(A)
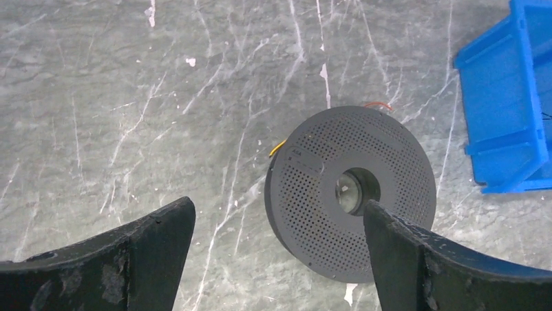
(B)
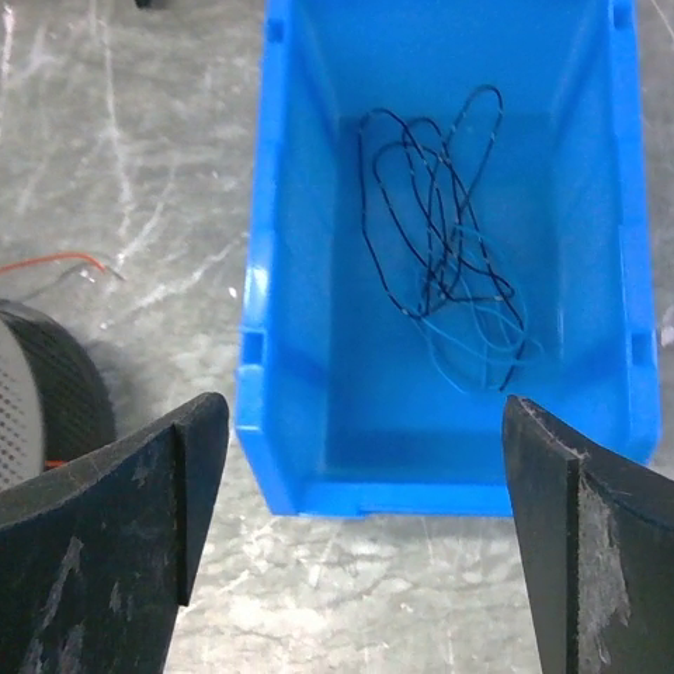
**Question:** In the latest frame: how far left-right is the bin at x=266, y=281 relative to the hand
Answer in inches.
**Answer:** 1.6 to the left

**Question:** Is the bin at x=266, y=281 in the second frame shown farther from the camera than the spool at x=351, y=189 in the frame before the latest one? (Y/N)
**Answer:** N

